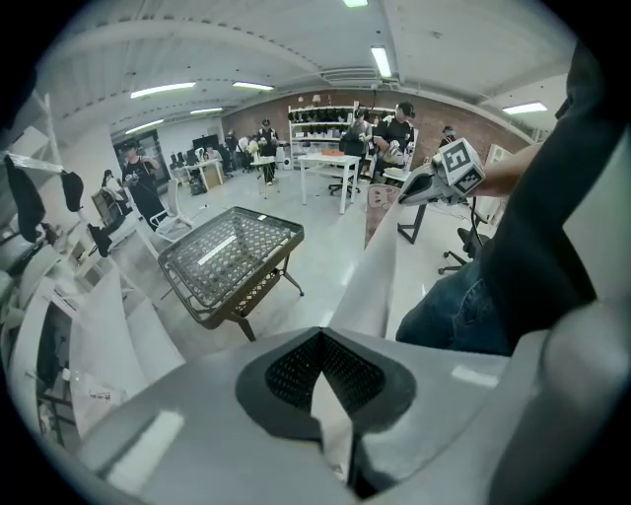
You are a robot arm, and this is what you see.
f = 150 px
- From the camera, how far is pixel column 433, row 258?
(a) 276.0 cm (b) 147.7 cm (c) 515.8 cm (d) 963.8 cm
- b
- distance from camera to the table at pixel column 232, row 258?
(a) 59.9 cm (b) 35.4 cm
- a
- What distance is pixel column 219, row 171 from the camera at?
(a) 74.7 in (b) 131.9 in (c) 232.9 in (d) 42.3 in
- b
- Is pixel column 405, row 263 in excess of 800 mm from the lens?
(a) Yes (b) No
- a
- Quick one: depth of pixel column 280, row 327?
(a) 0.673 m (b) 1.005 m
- b
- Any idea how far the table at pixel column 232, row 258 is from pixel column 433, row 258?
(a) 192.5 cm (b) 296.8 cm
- a
